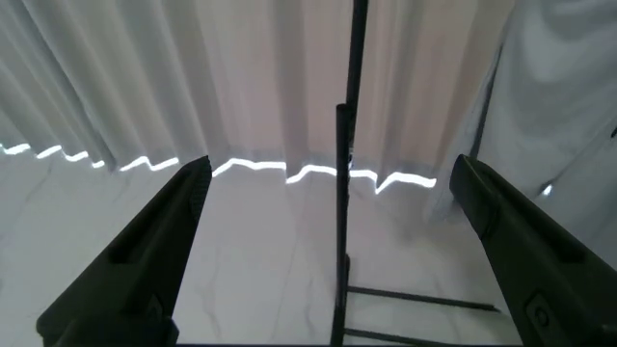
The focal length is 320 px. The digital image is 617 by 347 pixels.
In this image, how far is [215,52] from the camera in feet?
4.062

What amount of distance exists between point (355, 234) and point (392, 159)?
395 mm

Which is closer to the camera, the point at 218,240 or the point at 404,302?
the point at 404,302

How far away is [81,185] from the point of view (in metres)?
1.490

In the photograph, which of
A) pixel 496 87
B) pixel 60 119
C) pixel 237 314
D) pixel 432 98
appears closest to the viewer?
pixel 496 87

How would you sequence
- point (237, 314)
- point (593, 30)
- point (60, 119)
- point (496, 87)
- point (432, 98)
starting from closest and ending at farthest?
point (593, 30) < point (496, 87) < point (237, 314) < point (432, 98) < point (60, 119)

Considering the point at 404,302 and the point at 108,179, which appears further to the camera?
the point at 108,179

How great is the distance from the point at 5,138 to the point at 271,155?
144.5cm

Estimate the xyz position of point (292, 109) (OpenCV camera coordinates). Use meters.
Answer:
(-0.059, -0.271, 1.283)

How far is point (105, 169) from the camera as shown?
1.563m

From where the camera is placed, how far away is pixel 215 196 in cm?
139.1

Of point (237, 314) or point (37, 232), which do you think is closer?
point (237, 314)

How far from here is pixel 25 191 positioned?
1481 millimetres

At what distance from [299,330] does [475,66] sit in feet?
3.552

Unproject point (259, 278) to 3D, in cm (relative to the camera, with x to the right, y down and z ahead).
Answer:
(-17.0, 37.1, 112.2)

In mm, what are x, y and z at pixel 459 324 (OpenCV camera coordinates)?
(476, 466, 967)

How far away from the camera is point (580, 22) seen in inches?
18.21

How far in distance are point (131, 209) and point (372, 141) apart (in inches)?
43.48

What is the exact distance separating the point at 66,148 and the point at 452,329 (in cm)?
192.8

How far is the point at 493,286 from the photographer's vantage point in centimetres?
104.4

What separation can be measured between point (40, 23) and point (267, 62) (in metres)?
0.846

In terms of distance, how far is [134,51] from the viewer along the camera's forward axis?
1204 mm

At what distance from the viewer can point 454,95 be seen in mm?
1185
